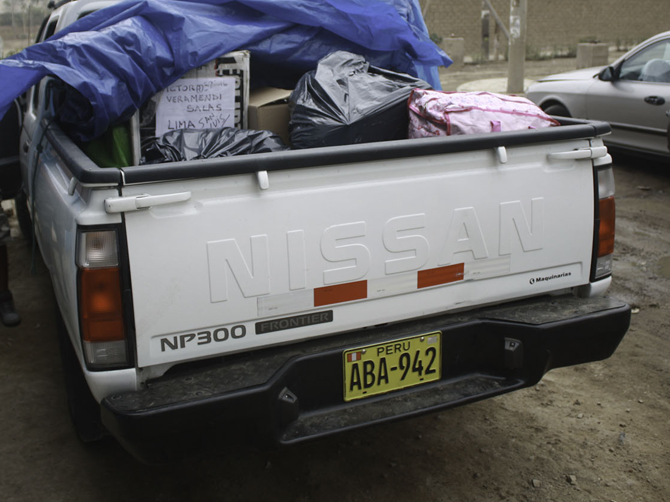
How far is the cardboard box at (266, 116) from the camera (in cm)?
318.9
